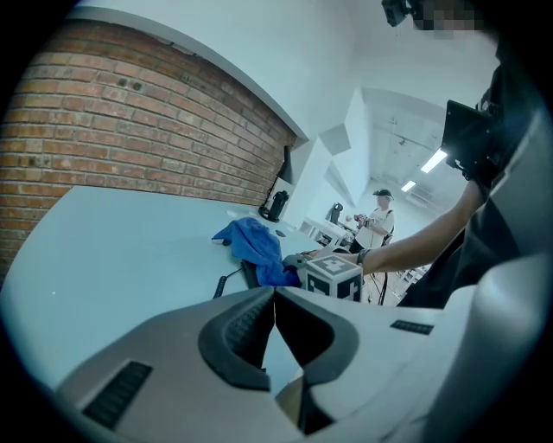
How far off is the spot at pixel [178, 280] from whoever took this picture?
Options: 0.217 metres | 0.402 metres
0.217 metres
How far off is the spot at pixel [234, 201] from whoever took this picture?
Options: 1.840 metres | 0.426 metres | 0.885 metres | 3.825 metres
0.885 metres
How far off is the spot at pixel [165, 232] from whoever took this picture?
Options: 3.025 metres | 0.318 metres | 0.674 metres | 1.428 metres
0.318 metres
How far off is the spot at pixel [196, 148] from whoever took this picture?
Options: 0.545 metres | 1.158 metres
0.545 metres
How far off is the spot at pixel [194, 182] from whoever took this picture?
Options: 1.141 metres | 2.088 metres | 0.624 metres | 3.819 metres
0.624 metres
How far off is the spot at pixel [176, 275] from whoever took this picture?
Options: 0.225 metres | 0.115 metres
0.225 metres
